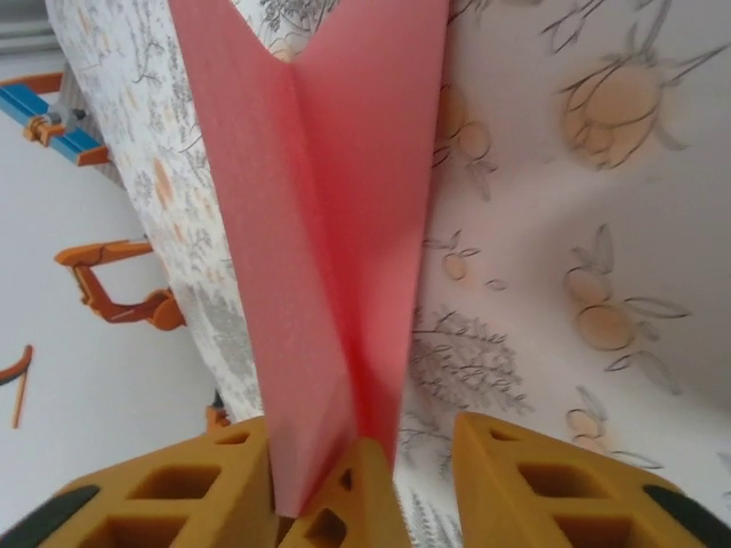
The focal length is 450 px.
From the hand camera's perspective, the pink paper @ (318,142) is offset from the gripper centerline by 4.9 cm up.
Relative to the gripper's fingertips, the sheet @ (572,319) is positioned 4.7 cm right, 1.7 cm up and 1.9 cm forward.
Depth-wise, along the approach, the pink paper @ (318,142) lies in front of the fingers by 6.3 cm.
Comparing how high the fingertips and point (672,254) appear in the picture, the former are lower.
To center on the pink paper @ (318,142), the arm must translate left.
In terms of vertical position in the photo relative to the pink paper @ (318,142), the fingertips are further down.
